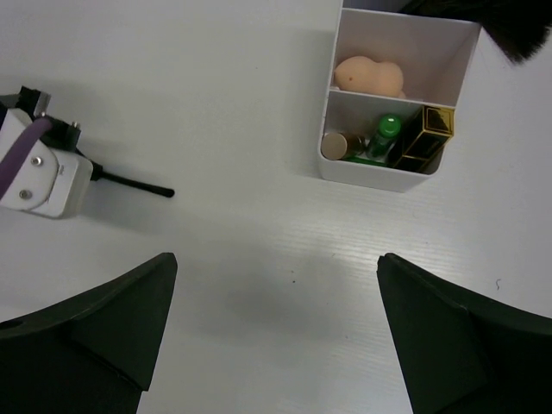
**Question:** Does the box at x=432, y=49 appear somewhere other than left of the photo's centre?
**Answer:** yes

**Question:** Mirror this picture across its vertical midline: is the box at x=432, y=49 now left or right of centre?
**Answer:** left

